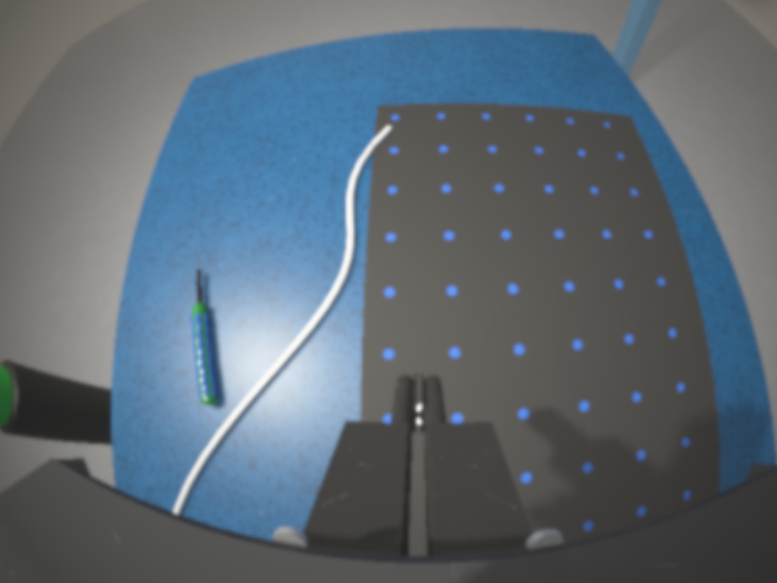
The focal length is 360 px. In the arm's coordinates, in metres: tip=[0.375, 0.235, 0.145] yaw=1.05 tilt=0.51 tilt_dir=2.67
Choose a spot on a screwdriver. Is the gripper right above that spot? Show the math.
Screwdriver: at (203, 348)
Spot straight below the gripper: (423, 397)
Gap right in the image ≈ -0.158 m
Gap up in the image ≈ 0.022 m
Image right, in the arm's axes = (cos(yaw), sin(yaw)) = (cos(1.05), sin(1.05)) = (0.498, 0.867)
Image up, in the arm's axes = (-sin(yaw), cos(yaw)) = (-0.867, 0.498)
Move = gap right × image right + gap up × image up = -0.158 × (0.498, 0.867) + 0.022 × (-0.867, 0.498) = (-0.098, -0.126) m
New position = tip + move = (0.375, 0.235) + (-0.098, -0.126) = (0.277, 0.109) m
Length of the move = √((-0.098)² + (-0.126)²) = 0.160 m
Lined up (within 0.02 m)? 0.160 ≥ 0.02, so no
